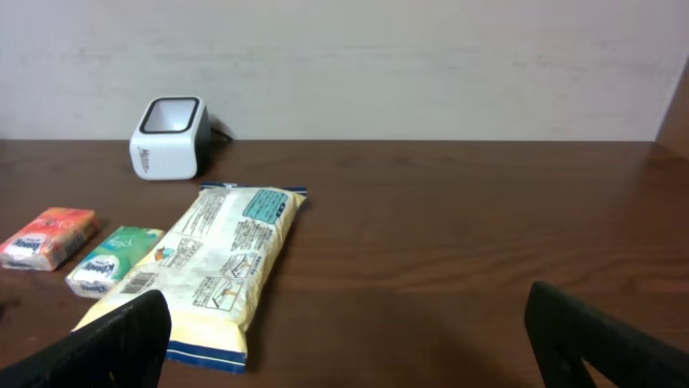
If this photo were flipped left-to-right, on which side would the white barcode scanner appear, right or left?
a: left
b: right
b

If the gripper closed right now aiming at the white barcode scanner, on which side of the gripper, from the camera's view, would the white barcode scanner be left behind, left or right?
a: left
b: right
a

